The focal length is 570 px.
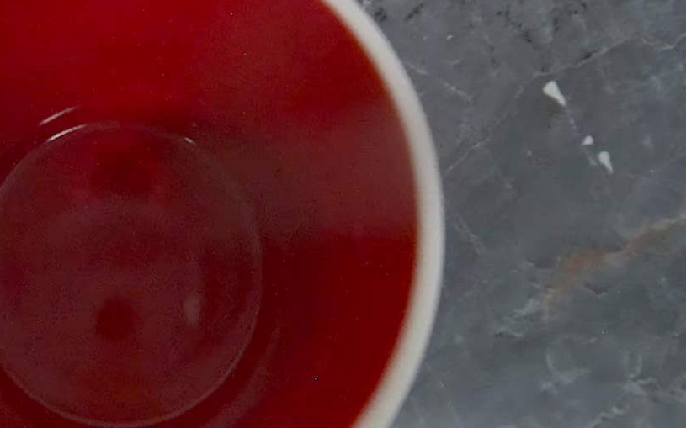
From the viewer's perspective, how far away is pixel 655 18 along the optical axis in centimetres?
22.8

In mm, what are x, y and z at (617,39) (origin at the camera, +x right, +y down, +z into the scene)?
(78, -50, 221)

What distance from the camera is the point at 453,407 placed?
0.186 metres

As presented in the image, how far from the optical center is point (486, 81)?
0.201 m

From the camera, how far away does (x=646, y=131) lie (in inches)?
8.74

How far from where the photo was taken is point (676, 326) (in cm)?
21.9

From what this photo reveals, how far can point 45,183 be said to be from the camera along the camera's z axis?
12.6 cm

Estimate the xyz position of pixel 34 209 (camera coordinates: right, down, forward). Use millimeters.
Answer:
(-74, -1, 125)

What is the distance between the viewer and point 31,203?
0.409 feet

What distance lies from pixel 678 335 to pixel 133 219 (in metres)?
0.169

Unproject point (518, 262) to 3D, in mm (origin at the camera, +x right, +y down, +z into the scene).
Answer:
(47, 14, 199)

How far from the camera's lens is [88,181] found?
13.0cm

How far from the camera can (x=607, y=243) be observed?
0.696 ft
